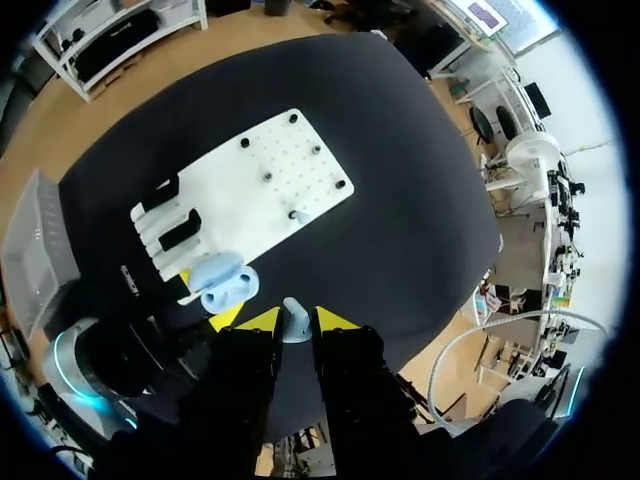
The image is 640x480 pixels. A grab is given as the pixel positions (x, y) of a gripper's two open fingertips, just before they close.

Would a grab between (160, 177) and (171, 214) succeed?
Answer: Yes

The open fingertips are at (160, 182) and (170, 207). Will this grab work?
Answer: Yes

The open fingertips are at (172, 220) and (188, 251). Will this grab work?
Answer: Yes

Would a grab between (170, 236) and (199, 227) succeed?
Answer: No

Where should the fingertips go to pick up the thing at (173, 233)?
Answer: [[177, 218], [193, 246]]

